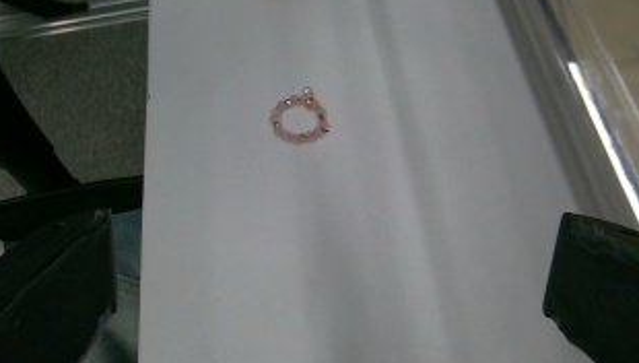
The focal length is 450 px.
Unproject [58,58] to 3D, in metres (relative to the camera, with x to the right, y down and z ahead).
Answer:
(-0.660, -0.311, 1.083)

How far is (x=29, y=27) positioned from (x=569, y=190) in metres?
1.343

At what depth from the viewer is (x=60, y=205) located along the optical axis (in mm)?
409

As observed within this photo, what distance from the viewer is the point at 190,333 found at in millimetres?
182

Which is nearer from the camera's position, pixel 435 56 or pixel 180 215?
pixel 180 215

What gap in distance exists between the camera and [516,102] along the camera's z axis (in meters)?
0.217

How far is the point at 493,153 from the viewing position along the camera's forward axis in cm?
20.7

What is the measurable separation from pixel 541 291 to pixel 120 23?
47.20 inches

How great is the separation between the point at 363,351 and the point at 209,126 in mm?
128

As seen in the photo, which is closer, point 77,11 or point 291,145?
point 291,145

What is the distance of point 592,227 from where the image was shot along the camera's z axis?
0.079 metres

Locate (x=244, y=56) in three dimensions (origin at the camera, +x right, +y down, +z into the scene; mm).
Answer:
(-41, -67, 239)

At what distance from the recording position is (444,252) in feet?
0.624

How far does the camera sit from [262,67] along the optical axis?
0.772ft

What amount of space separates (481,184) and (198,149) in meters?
0.132

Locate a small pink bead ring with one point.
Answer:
(299,118)

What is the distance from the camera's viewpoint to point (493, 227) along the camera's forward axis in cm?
19.3

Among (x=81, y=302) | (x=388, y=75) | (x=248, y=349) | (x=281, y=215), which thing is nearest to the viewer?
(x=81, y=302)
